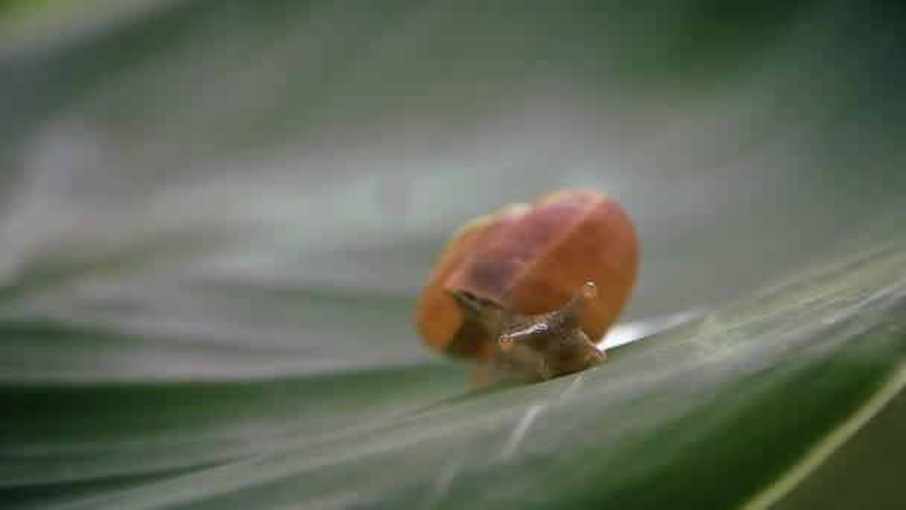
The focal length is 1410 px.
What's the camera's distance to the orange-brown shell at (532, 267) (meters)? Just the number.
0.083
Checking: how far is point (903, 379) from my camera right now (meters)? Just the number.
0.061
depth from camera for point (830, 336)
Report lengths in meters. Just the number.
0.063
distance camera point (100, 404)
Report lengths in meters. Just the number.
0.090
